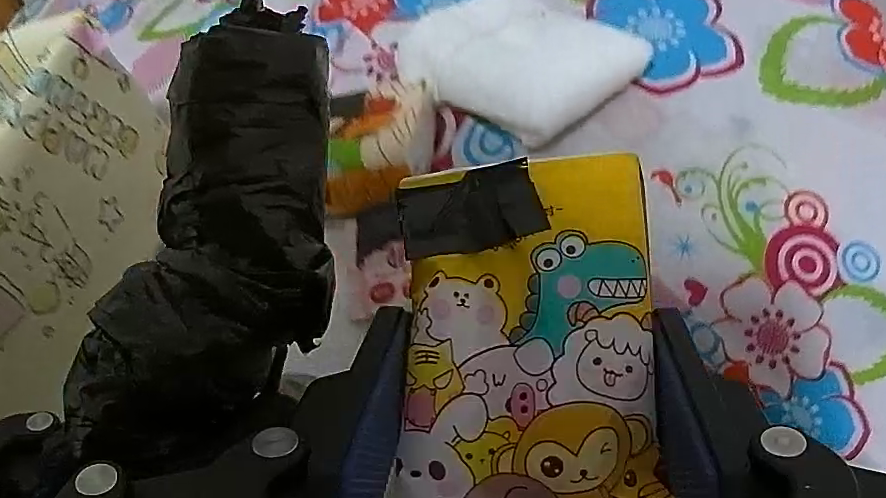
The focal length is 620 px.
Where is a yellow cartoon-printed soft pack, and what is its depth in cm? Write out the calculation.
Pixel: (529, 369)
Endpoints: (407, 359), (651, 339)
Size in the image = √((651 - 407)² + (359 - 339)²) = 245 px
True size ≈ 4.4 cm
Distance = focal length · true size / size in the image = 620 · 4.4 / 245 = 11.1 cm
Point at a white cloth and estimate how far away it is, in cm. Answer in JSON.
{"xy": [529, 67], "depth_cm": 23.9}
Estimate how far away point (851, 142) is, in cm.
22.7
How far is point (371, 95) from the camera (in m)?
0.24
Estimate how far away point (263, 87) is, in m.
0.11
